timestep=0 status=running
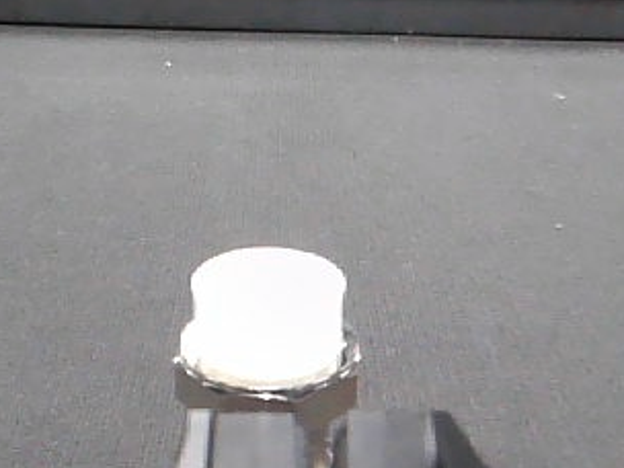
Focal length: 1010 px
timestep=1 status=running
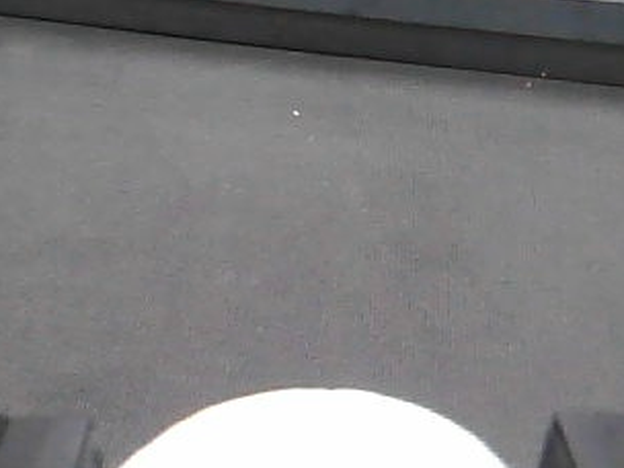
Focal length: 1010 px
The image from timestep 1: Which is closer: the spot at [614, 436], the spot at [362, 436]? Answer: spot at [614, 436]
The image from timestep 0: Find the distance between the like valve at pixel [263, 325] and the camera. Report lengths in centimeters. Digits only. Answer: 25.1
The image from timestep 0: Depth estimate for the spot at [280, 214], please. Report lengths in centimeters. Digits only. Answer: 55.6
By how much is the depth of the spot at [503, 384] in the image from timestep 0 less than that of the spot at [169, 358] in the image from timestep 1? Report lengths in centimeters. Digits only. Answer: 17.4
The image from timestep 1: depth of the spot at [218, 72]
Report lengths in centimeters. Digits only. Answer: 88.3
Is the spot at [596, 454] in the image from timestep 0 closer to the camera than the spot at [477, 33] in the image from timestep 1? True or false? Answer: true
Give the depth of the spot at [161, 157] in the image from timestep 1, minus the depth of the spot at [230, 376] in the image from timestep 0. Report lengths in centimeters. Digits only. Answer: 51.3
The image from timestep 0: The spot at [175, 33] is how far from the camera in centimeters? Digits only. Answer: 91.1
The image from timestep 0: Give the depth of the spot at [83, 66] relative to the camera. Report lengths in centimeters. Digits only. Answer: 80.7
